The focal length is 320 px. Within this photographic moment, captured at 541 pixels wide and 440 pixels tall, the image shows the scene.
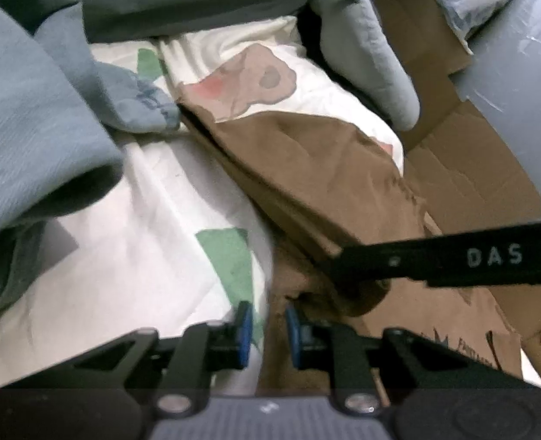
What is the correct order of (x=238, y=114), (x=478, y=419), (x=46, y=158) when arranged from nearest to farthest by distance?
(x=478, y=419)
(x=46, y=158)
(x=238, y=114)

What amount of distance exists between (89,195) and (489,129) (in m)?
0.615

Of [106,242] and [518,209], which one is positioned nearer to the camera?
[106,242]

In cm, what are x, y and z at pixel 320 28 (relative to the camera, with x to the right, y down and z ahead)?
(7.1, -27.5, 39.3)

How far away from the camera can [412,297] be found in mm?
274

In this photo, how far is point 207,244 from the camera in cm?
16.7

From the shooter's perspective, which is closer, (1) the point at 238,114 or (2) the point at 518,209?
(1) the point at 238,114

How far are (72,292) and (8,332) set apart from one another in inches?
1.41

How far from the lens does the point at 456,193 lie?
539 millimetres

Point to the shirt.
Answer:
(315,163)

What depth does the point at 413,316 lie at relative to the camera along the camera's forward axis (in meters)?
0.259

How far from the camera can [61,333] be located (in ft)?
0.342

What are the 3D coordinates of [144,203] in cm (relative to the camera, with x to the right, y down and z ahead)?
(-6.7, -0.9, 16.1)

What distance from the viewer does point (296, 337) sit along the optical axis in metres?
0.099

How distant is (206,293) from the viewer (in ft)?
0.495

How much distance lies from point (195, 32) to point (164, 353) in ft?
1.007

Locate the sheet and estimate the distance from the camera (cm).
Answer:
[134, 257], 14.4 cm

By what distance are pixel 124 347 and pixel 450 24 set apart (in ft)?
2.029

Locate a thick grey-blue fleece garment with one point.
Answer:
(0,136)

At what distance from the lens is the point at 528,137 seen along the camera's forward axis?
0.447 meters
